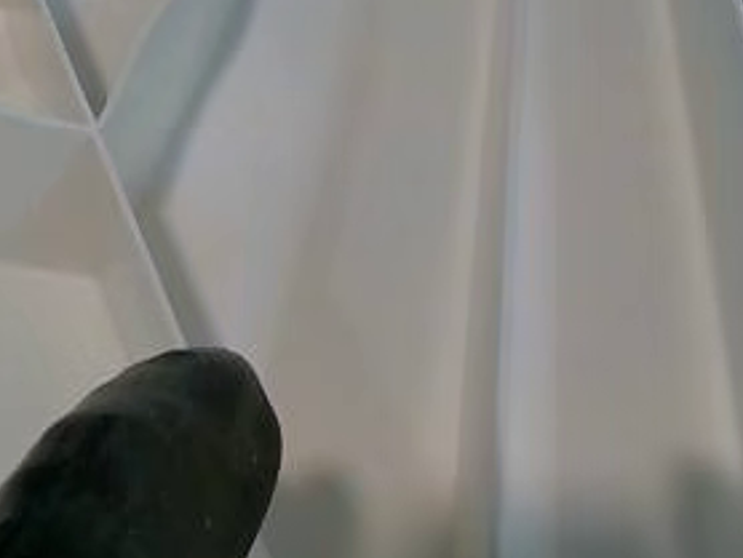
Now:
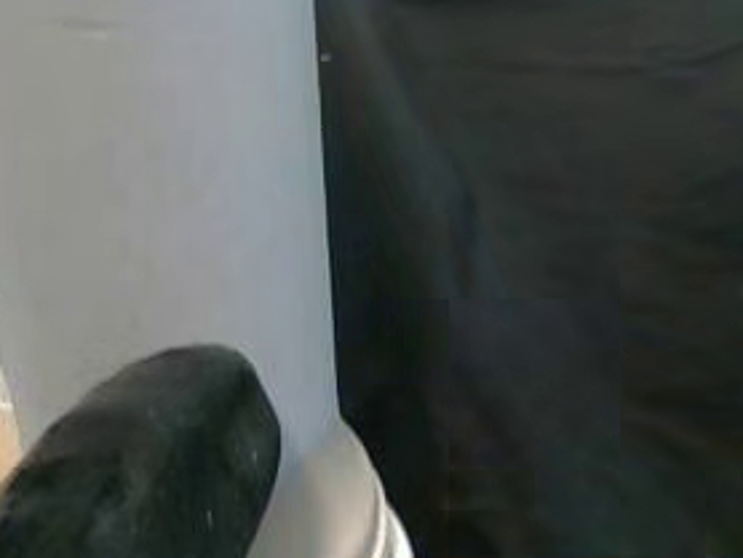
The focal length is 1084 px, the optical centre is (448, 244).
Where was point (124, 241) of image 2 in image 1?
out of view
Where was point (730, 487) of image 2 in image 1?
out of view
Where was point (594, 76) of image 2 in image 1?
out of view
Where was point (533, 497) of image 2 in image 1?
out of view
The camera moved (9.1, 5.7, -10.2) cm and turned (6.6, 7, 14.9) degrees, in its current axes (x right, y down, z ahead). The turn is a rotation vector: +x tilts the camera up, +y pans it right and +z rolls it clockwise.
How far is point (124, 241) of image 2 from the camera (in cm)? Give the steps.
Same point in image 1: out of view, so can't triangulate
Estimated depth ~ 10.8 cm
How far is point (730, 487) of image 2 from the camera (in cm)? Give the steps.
Same point in image 1: out of view, so can't triangulate
Estimated depth ~ 19.7 cm
